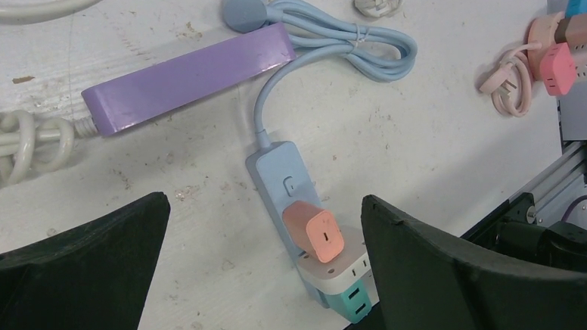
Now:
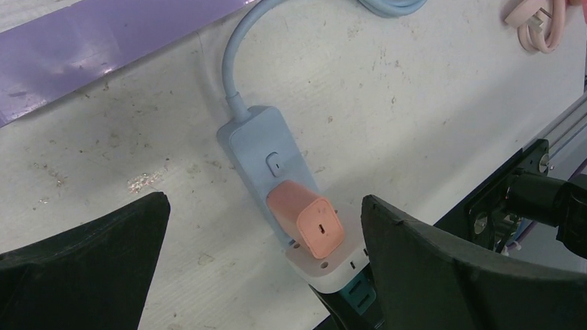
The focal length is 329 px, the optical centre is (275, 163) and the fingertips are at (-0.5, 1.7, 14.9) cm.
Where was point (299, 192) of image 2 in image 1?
[309, 208]
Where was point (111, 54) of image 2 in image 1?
[186, 92]
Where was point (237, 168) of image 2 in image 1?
[259, 189]
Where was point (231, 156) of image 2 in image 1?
[256, 177]
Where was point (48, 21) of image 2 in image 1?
[151, 69]
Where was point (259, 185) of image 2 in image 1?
[277, 202]
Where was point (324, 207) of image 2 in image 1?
[328, 219]
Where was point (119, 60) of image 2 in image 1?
[189, 98]
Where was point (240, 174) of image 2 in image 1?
[261, 194]
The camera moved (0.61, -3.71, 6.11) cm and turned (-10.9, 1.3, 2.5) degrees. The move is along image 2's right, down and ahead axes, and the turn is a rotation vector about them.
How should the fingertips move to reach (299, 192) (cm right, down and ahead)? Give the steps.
Match in image 1: (309, 208)
Lens distortion: small
Without the rotation = (309, 208) rotated by (10.9, -1.3, -2.5) degrees = (302, 144)
Shift in y = 144 - 192 = -48 px
Pixels from centre = 144 - 163 = -19 px
Depth = (focal length * move down - pixels from centre * move ahead) / shift = (329 * (-3.71) - (-19) * 6.11) / (-48) = (-1220.59 - (-116.09)) / (-48) = -1104.5 / (-48) = 23.0 cm
Right of the camera = (x - centre x) * depth / focal length = (299 - 275) * 23.0 / 329 = 1.7 cm
Down from the camera = (y - centre y) * depth / focal length = (192 - 163) * 23.0 / 329 = 2.0 cm
From the fingertips = (right, down, depth) - fingertips = (1.7, 2.0, 23.0) - (-0.5, 1.7, 14.9) = (2.2, 0.3, 8.1) cm
Between the fingers? no
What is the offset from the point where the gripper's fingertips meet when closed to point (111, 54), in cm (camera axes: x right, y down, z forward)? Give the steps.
Match in image 1: (186, 92)
Lens distortion: small
Without the rotation = (186, 92) rotated by (10.9, -1.3, -2.5) degrees = (168, 27)
Shift in x = 168 - 111 = 57 px
Pixels from centre = 168 - 275 = -107 px
Depth = (focal length * move right - pixels from centre * move ahead) / shift = (329 * 0.61 - (-107) * 6.11) / 57 = (200.69 - (-653.77)) / 57 = 854.46 / 57 = 15.0 cm
Right of the camera = (x - centre x) * depth / focal length = (111 - 275) * 15.0 / 329 = -7.5 cm
Down from the camera = (y - centre y) * depth / focal length = (54 - 163) * 15.0 / 329 = -5.0 cm
From the fingertips = (right, down, depth) - fingertips = (-7.5, -5.0, 15.0) - (-0.5, 1.7, 14.9) = (-7.0, -6.7, 0.1) cm
Between the fingers? no
